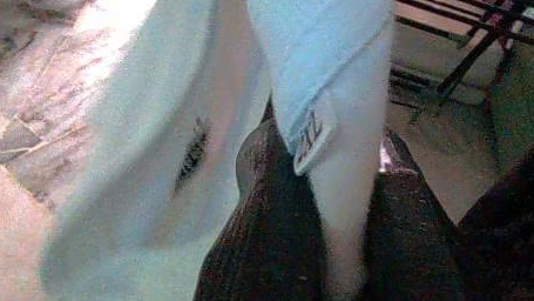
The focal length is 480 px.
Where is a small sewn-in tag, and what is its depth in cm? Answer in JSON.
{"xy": [319, 124], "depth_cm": 6.2}
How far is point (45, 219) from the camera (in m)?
0.86
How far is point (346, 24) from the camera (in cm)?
6.1
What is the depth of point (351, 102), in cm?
6.1
